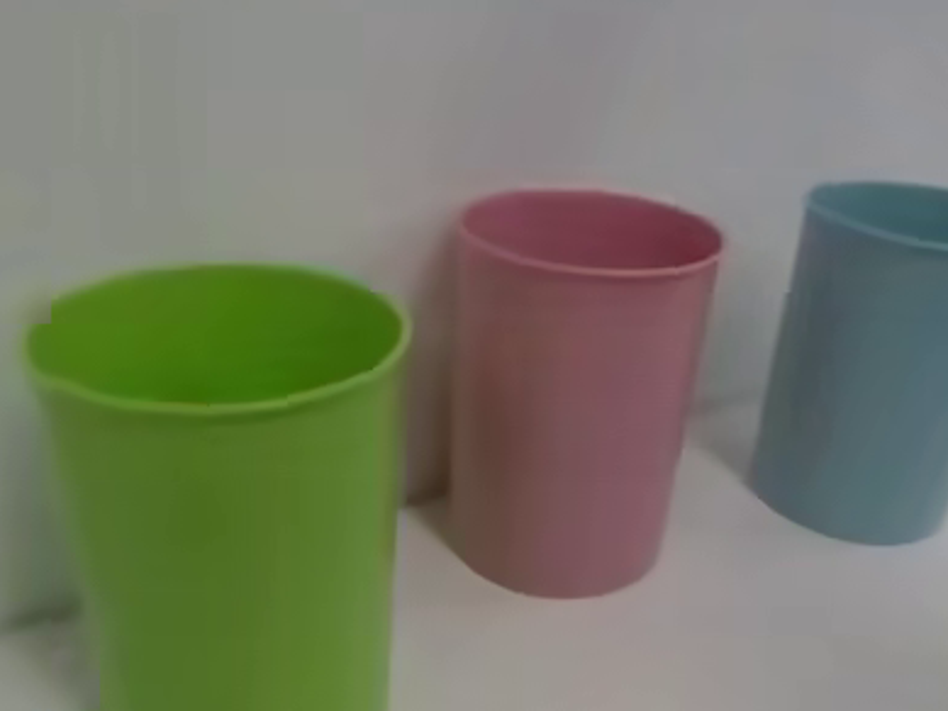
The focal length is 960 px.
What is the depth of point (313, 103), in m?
0.53
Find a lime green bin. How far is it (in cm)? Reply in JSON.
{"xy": [230, 488], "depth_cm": 37.1}
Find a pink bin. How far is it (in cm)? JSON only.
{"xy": [576, 351], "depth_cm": 53.0}
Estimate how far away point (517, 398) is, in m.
0.56
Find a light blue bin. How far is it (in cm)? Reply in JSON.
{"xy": [893, 342], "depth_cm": 61.7}
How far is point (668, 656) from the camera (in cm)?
57.4
